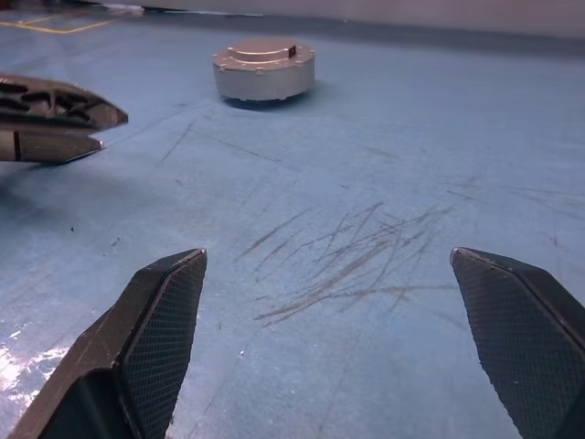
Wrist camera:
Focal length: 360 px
| camera range to pixel (533, 196) | 21.8 centimeters |
| measured depth of pixel (108, 294) | 17.1 centimeters |
| distance between pixel (533, 196) and pixel (23, 421) | 25.5 centimeters |
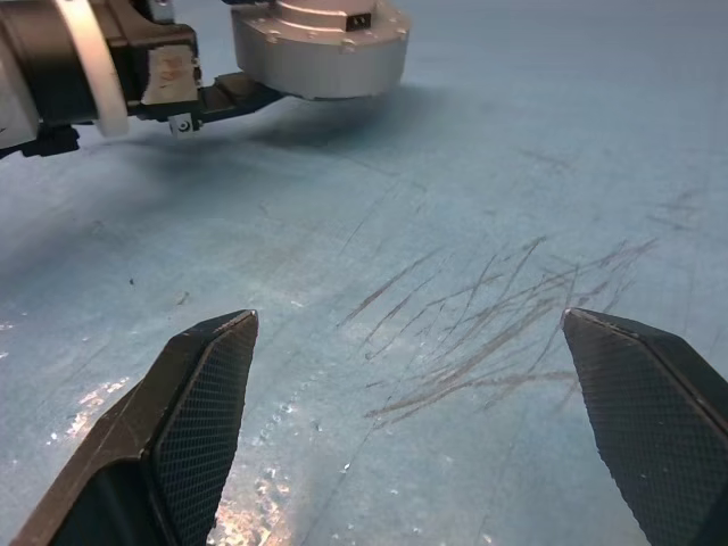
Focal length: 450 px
| camera range to pixel (702, 127) | 23.3 centimeters |
| measured depth of pixel (404, 308) | 17.4 centimeters |
| distance between pixel (80, 429) and pixel (388, 330) | 11.0 centimeters |
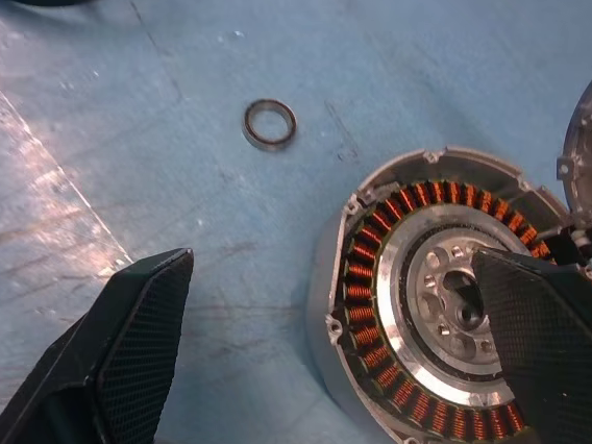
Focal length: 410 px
| camera range to pixel (11, 4) | 14.9 centimeters |
| measured depth of pixel (341, 49) | 19.3 centimeters |
| distance between pixel (341, 49) and pixel (522, 19) | 13.4 centimeters |
